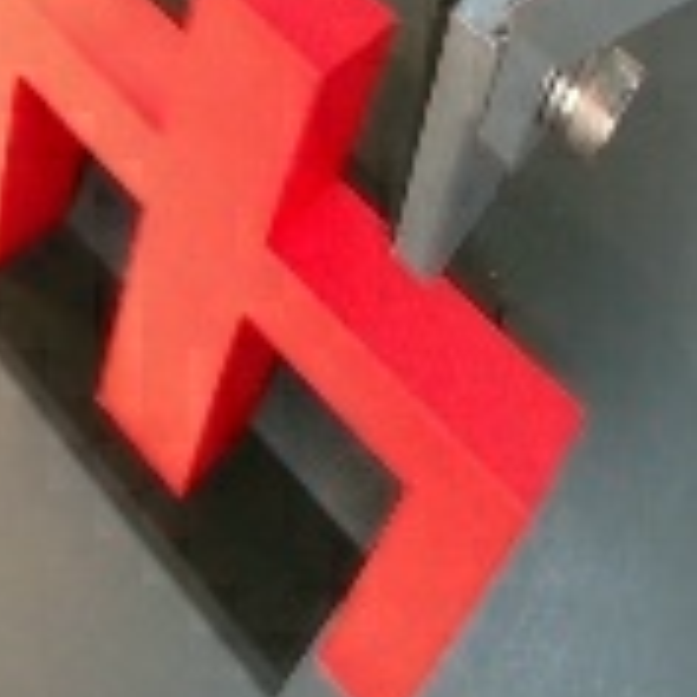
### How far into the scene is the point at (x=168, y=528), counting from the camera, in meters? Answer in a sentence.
The point at (x=168, y=528) has a depth from the camera of 0.226 m.

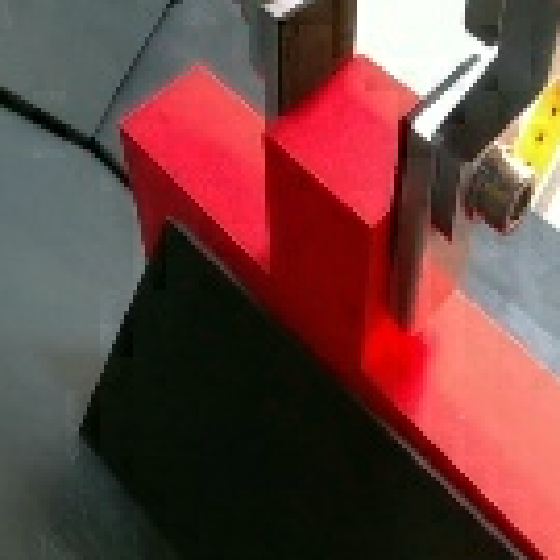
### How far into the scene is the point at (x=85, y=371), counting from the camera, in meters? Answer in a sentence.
The point at (x=85, y=371) has a depth from the camera of 0.202 m.

